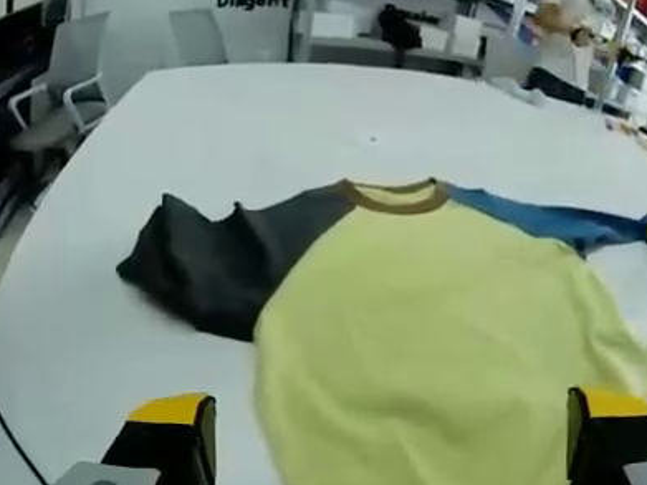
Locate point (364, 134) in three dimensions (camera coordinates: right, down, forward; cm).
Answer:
(6.2, -17.0, 53.5)

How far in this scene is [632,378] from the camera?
0.640ft

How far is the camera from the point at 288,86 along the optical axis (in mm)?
734

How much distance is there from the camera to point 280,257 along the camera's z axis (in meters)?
0.296

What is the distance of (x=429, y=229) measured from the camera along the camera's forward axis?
347mm

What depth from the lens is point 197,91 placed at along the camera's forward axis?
682 mm

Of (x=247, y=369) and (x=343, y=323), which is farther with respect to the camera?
(x=343, y=323)

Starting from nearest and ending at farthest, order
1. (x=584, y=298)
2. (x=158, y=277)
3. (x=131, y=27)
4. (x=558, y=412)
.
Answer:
(x=558, y=412) < (x=158, y=277) < (x=584, y=298) < (x=131, y=27)

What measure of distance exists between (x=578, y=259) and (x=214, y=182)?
42.8cm

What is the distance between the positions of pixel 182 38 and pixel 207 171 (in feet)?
5.051

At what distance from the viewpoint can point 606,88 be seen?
8.137 ft

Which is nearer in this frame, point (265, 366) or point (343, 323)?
point (265, 366)

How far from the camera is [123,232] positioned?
31.5 cm

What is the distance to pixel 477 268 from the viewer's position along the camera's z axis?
0.997 ft

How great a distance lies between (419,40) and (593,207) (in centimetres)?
201.9

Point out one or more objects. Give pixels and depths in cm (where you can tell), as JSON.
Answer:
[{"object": "yellow shirt", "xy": [431, 338], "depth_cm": 24.3}, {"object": "brown collar", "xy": [397, 191], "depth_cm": 40.0}, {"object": "white table", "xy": [67, 338]}]

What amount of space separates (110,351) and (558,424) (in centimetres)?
32.3

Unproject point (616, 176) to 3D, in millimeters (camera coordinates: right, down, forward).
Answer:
(640, -150, 568)
